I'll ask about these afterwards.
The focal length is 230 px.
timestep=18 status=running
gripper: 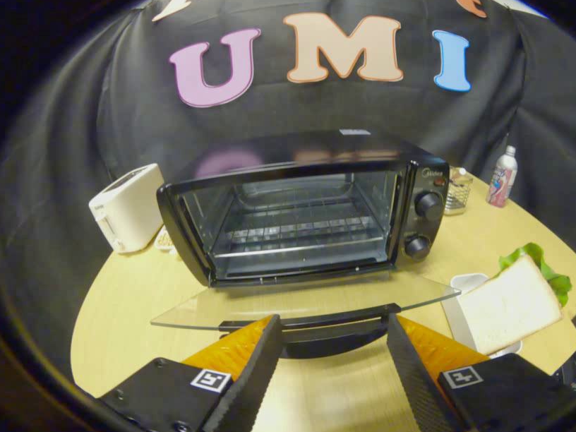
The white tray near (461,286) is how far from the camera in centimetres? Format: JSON {"answer_cm": 23.1}
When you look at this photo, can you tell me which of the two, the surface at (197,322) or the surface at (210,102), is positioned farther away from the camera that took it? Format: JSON {"answer": "surface at (210,102)"}
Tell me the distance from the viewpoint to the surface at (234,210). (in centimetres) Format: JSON {"answer_cm": 41.1}
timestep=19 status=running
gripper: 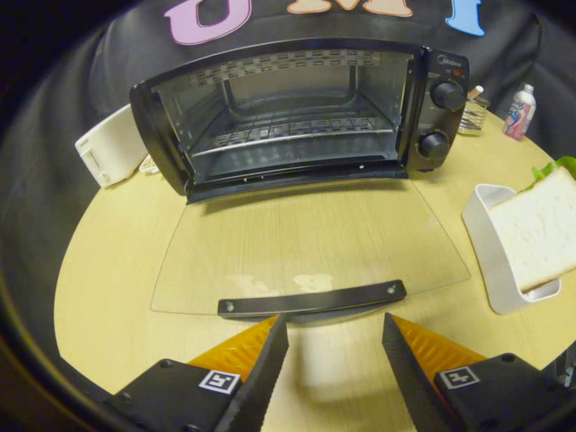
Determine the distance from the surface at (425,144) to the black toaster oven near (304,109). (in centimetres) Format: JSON {"answer_cm": 23.6}
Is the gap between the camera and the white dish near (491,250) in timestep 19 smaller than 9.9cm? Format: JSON {"answer": false}
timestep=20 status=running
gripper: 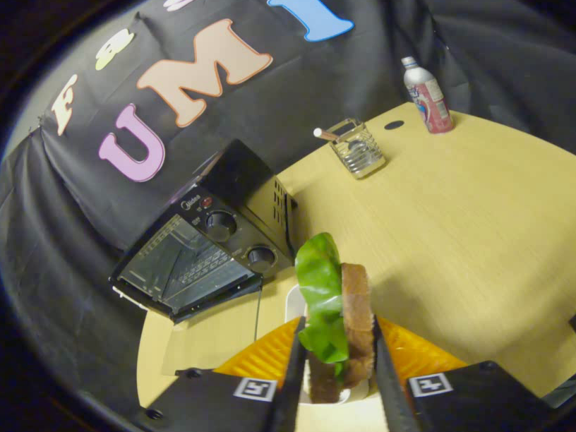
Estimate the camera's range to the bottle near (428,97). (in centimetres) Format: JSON {"answer_cm": 30.7}
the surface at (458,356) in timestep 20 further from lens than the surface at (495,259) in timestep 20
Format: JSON {"answer": false}
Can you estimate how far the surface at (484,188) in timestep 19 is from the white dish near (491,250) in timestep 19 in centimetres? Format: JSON {"answer_cm": 9.0}
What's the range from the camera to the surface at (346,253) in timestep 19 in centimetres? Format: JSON {"answer_cm": 20.2}
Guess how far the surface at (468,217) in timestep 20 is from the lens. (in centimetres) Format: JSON {"answer_cm": 20.1}
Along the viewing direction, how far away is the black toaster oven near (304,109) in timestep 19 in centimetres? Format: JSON {"answer_cm": 36.8}
